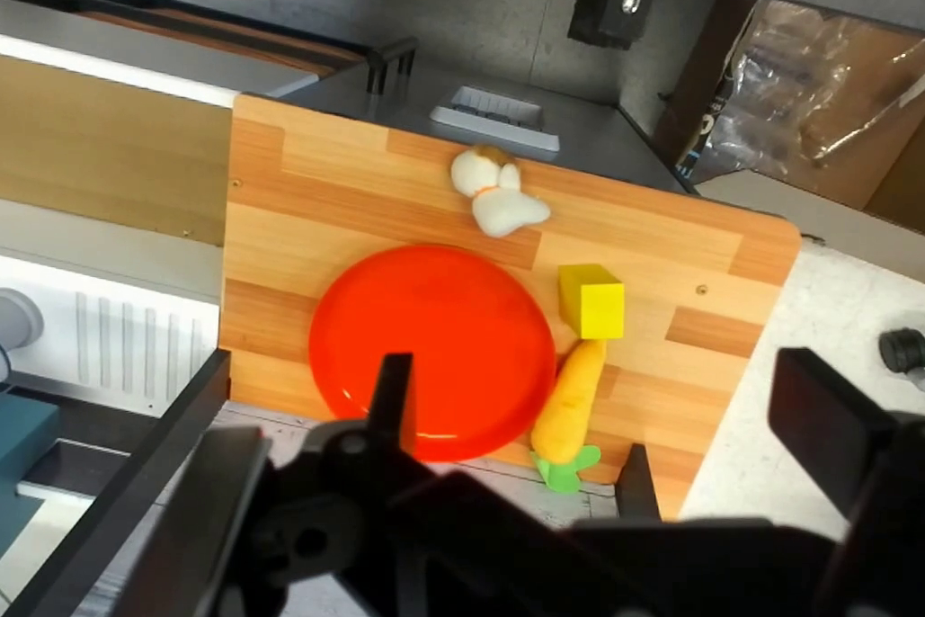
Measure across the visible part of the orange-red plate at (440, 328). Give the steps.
Real size ≈ 18.2 cm
Edge pixels: (324, 293), (542, 404)
Size in the image = √((542 - 324)² + (404 - 293)²) = 245 px
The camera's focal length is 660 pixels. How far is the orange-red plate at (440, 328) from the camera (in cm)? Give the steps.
Distance = focal length · real size / size in the image = 660 · 18.2 / 245 = 49.0 cm
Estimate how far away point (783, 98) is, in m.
0.909
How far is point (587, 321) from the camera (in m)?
0.440
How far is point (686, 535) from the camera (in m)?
0.095
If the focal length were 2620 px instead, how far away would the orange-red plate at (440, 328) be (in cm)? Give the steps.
Distance = focal length · real size / size in the image = 2620 · 18.2 / 245 = 194.6 cm
